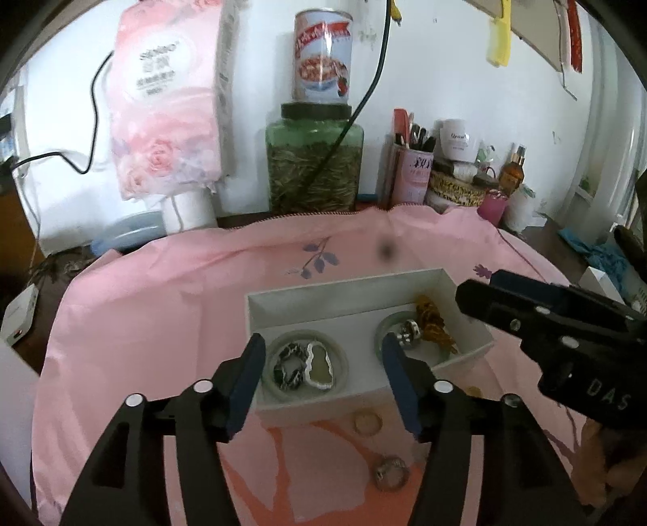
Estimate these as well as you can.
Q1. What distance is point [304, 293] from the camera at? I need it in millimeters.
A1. around 202 mm

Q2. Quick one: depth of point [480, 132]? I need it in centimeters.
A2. around 34.8 cm

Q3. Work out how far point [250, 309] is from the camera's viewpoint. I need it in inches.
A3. around 7.3 in

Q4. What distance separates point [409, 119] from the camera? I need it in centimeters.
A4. around 32.0 cm

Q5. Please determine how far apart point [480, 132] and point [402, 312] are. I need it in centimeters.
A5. around 39.9 cm

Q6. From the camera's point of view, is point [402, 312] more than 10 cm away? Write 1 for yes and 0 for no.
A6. 1

